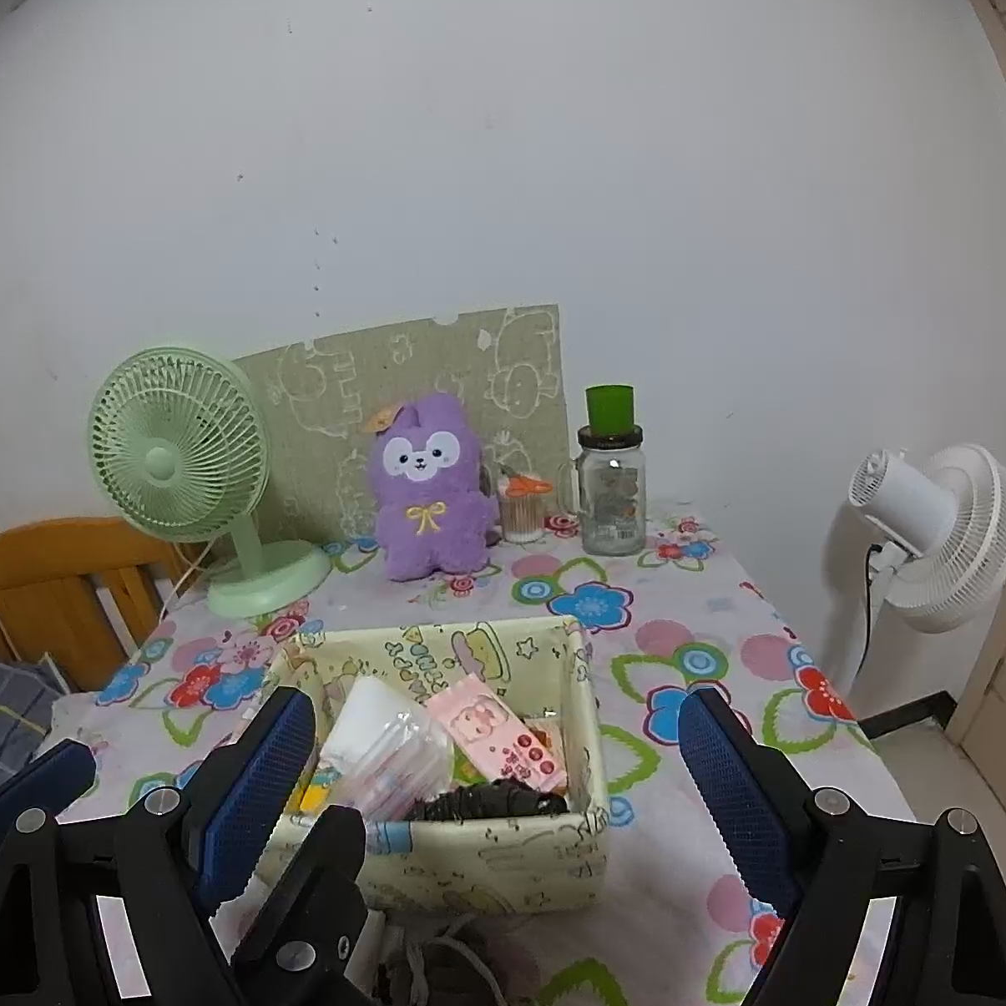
Rebuilding this photo as paper cutout layers, should the pink packet at pixel (487, 731) be placed in front of the purple plush toy? -> yes
In the OpenGL convention, where the camera looks down the negative z axis, which object has the more negative z value, the pink packet at pixel (487, 731) or the purple plush toy? -> the purple plush toy
In a top-to-bottom list of what's in the photo, would the pink packet at pixel (487, 731) be placed ahead of the purple plush toy? -> no
